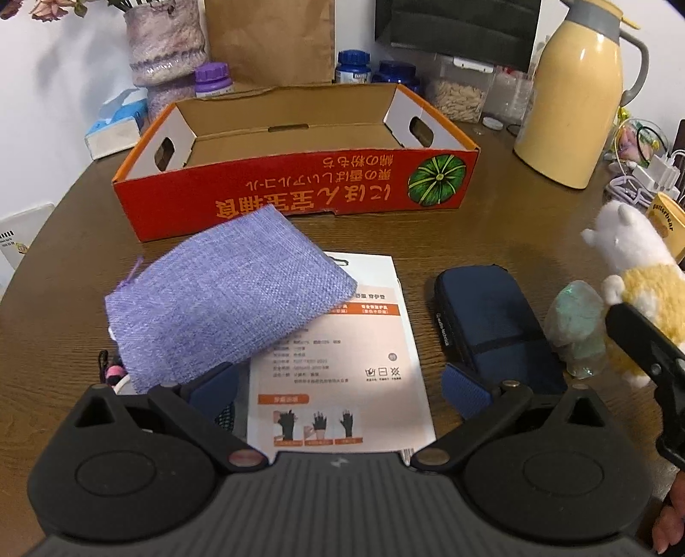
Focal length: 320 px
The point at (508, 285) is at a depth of 0.21 metres.
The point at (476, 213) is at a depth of 0.31 metres.
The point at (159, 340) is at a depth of 0.15 metres.
